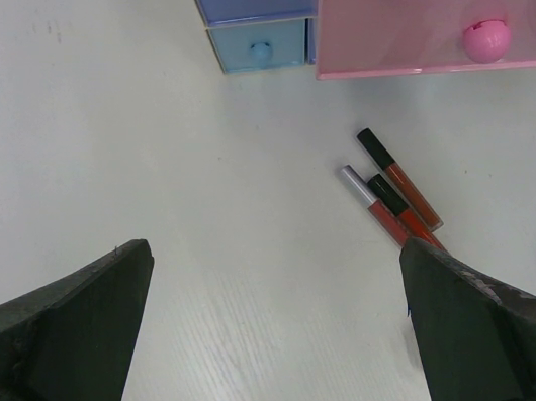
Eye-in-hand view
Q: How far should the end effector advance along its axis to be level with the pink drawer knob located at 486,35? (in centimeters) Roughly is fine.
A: Roughly 8 cm.
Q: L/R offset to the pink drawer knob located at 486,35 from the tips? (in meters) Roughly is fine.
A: 0.09 m right.
